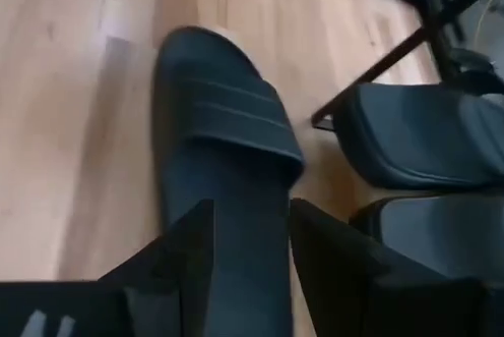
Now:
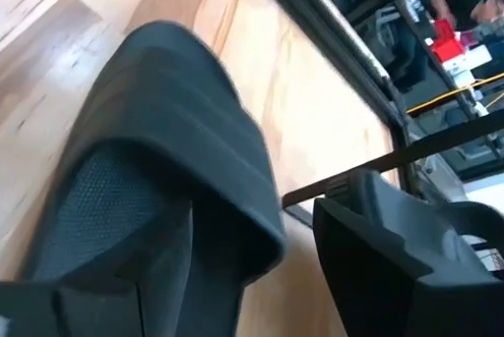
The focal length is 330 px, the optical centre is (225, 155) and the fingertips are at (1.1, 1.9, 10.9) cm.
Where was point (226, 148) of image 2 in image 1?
[252, 117]
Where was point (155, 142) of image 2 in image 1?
[205, 134]
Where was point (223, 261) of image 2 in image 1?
[269, 177]
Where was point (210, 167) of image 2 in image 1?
[240, 134]
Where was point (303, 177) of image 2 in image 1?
[325, 94]
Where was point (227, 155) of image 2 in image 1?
[254, 121]
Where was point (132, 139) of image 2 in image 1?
[190, 137]
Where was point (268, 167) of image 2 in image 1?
[281, 113]
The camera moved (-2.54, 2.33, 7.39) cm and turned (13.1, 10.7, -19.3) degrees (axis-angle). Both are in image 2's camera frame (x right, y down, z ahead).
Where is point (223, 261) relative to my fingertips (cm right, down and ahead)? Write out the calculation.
Match in image 1: (269, 177)
Lens distortion: small
With the camera's turn undone = (269, 177) rotated by (-13.1, -10.7, 19.3) degrees = (185, 257)
Shift in x = 185 - 223 = -38 px
Pixels from centre = 185 - 225 = -40 px
Depth = (focal length × move right - pixels from centre × move ahead) / shift = (330 × (-2.54) - (-40) × 7.39) / (-38) = (-838.2 - (-295.6)) / (-38) = -542.6 / (-38) = 14.3 cm
Right of the camera = (x - centre x) × depth / focal length = (223 - 225) × 14.3 / 330 = -0.1 cm
Down from the camera = (y - centre y) × depth / focal length = (261 - 155) × 14.3 / 330 = 4.6 cm
Offset = (right, down, depth) - fingertips = (-0.1, 4.6, 14.3) - (1.1, 1.9, 10.9) = (-1.2, 2.7, 3.4) cm
Between the fingers? no
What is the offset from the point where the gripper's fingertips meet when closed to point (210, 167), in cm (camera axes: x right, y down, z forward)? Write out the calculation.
Match in image 1: (240, 134)
Lens distortion: small
With the camera's turn undone = (240, 134) rotated by (-13.1, -10.7, 19.3) degrees = (172, 205)
Shift in x = 172 - 210 = -38 px
Pixels from centre = 172 - 225 = -53 px
Depth = (focal length × move right - pixels from centre × move ahead) / shift = (330 × (-2.54) - (-53) × 7.39) / (-38) = (-838.2 - (-391.67)) / (-38) = -446.53 / (-38) = 11.8 cm
Right of the camera = (x - centre x) × depth / focal length = (210 - 225) × 11.8 / 330 = -0.5 cm
Down from the camera = (y - centre y) × depth / focal length = (167 - 155) × 11.8 / 330 = 0.4 cm
Offset = (right, down, depth) - fingertips = (-0.5, 0.4, 11.8) - (1.1, 1.9, 10.9) = (-1.6, -1.5, 0.9) cm
Between the fingers? maybe
